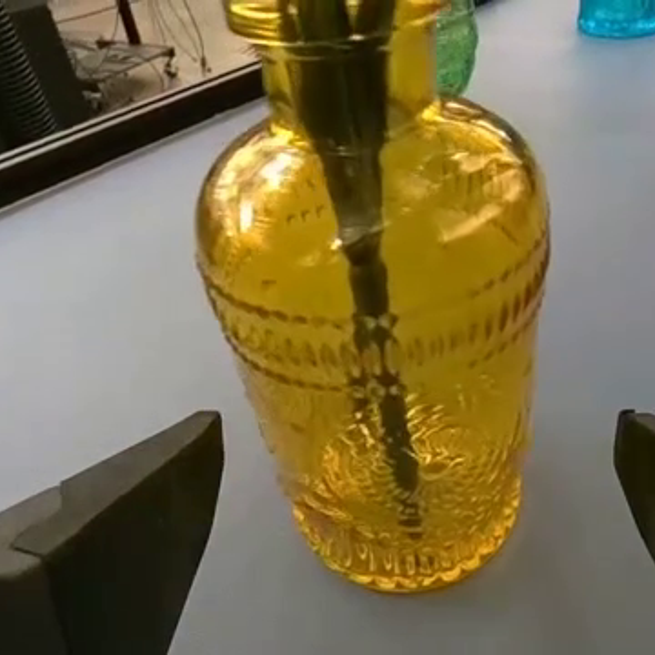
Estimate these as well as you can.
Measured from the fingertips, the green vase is 11 in away.
